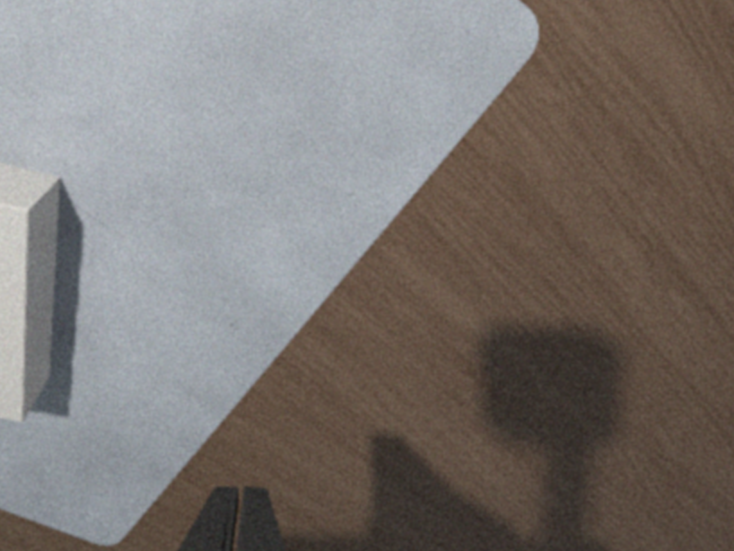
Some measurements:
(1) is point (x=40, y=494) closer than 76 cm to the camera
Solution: Yep.
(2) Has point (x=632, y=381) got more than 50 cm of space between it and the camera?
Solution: Nope.
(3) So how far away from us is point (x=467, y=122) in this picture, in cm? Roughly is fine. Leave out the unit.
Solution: 22
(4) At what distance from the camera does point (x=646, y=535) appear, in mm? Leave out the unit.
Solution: 363
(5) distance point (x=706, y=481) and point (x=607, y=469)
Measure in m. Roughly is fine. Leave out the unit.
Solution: 0.06
